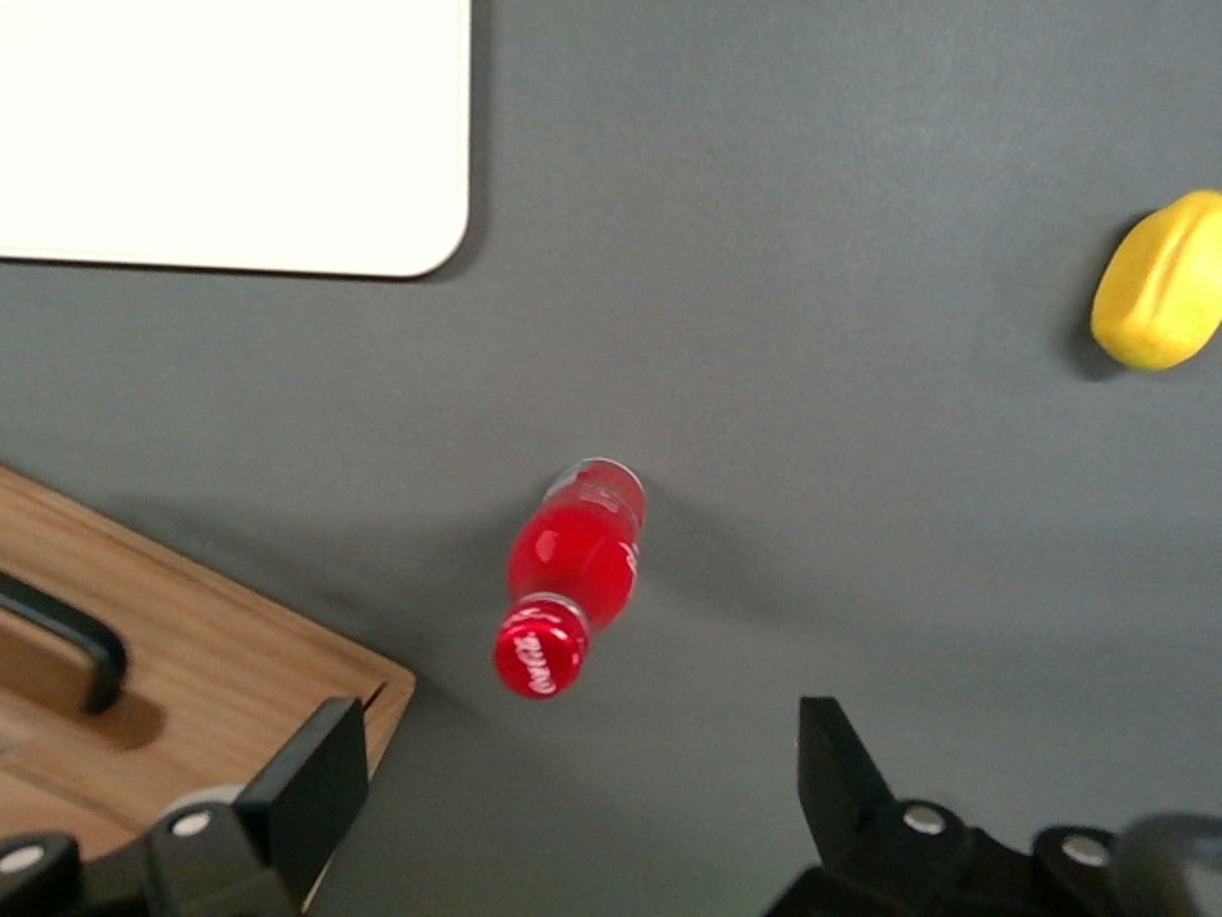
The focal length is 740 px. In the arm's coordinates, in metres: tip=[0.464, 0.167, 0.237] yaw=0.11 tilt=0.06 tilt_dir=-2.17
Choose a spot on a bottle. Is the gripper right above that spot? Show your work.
Bottle: pixel (569, 577)
Going straight down, the gripper lands at: (613, 522)
Gap right in the image ≈ -0.014 m
Gap up in the image ≈ -0.011 m
Image right, in the arm's axes = (cos(yaw), sin(yaw)) = (cos(0.11), sin(0.11)) = (0.994, 0.110)
Image up, in the arm's axes = (-sin(yaw), cos(yaw)) = (-0.110, 0.994)
Move = gap right × image right + gap up × image up = -0.014 × (0.994, 0.110) + (-0.011) × (-0.110, 0.994) = (-0.013, -0.012) m
New position = tip + move = (0.464, 0.167) + (-0.013, -0.012) = (0.451, 0.155) m
Length of the move = √((-0.013)² + (-0.012)²) = 0.018 m
Lined up (within 0.02 m)? 0.018 < 0.02, so yes
